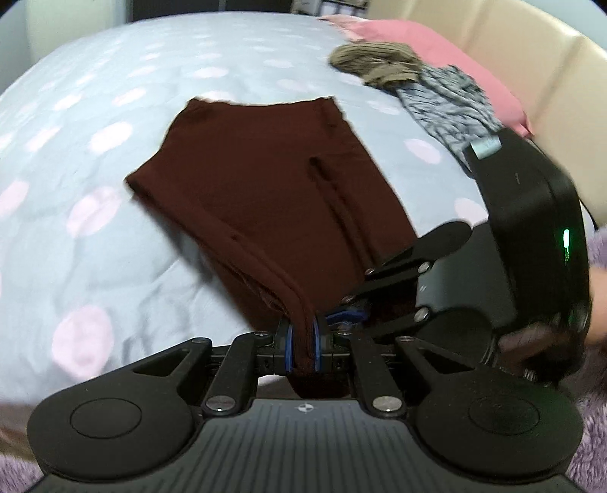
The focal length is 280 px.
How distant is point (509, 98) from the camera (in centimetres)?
66.8

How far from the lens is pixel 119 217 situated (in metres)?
0.25

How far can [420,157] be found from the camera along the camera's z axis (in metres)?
0.42

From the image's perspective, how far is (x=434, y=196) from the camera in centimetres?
36.8

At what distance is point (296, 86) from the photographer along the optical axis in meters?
0.50

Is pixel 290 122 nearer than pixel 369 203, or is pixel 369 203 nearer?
pixel 369 203

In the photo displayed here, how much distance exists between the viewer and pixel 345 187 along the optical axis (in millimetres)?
306

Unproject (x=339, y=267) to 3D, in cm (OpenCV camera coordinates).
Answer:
(3.2, 1.1, 26.7)

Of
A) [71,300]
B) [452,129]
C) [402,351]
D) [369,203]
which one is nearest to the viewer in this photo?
[402,351]

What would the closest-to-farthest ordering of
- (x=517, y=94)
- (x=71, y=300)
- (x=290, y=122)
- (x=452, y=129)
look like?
(x=71, y=300), (x=290, y=122), (x=452, y=129), (x=517, y=94)

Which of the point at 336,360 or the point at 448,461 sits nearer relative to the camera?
the point at 448,461

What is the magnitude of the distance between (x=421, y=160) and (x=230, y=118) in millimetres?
302

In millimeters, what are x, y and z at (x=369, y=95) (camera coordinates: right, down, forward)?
(140, -348, 540)

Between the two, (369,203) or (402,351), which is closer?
(402,351)

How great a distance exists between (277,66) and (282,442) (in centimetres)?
70.6

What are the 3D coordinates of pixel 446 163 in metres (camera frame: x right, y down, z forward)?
(0.246, -0.160, 0.433)

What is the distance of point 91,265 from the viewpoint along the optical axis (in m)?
0.22

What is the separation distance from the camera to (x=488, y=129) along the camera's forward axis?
46.8 cm

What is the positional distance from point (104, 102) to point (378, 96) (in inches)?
22.45

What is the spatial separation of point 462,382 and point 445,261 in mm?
92

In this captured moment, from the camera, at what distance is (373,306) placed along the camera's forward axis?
19.1 cm

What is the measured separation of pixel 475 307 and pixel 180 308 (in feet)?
0.70

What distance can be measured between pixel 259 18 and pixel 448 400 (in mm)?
1535
